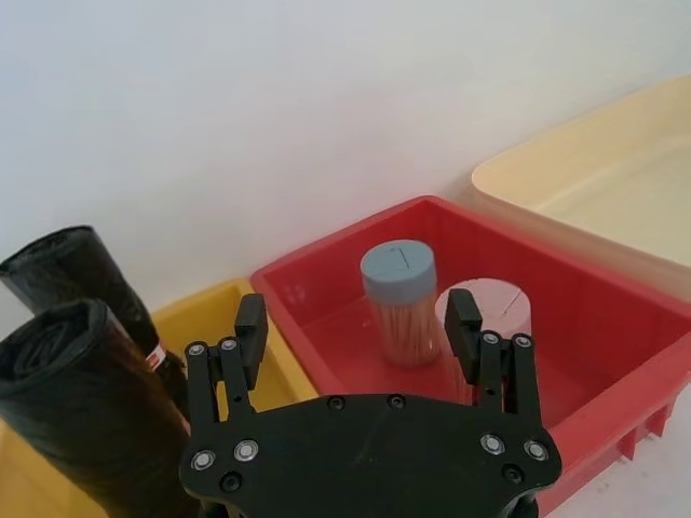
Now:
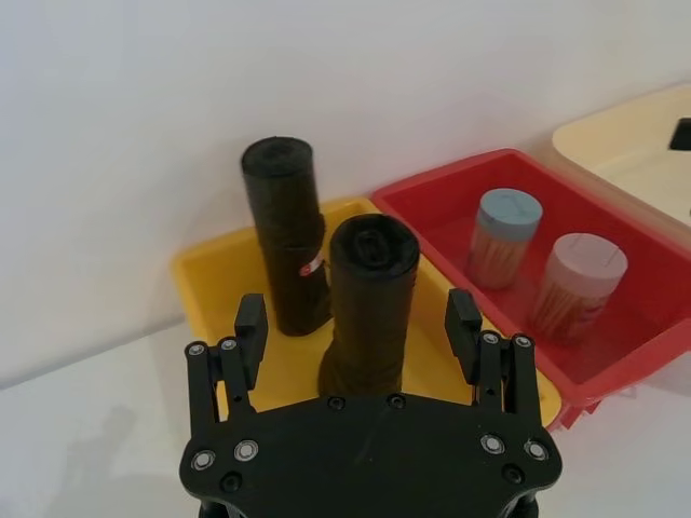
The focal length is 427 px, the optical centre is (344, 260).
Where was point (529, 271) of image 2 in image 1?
hidden
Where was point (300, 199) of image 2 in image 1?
[67, 292]
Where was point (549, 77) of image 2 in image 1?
[446, 112]
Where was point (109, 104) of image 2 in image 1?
out of view
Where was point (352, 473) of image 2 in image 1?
on the gripper
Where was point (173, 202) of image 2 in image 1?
out of view
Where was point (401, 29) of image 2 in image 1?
[220, 89]
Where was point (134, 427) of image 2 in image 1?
out of view
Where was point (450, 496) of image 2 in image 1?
on the gripper
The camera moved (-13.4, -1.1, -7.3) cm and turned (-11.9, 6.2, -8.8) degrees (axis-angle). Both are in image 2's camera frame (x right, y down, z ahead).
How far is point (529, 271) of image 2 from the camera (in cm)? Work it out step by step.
In image 1: hidden, so can't triangulate
Depth by eye ≈ 42.0 cm
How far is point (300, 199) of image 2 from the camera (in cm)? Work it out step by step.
In image 1: (67, 292)
Lens distortion: small
Corrected for the turn = (67, 292) rotated by (11.9, -6.2, 8.8) degrees = (-4, 151)
Shift in x = -4 − 300 = -304 px
Pixels from centre = -4 − 344 = -348 px
Depth = (focal length × move right − pixels from centre × move ahead) / shift = (427 × (-13.4) − (-348) × (-7.3)) / (-304) = (-5721.8 − 2540.4) / (-304) = -8262.2 / (-304) = 27.2 cm
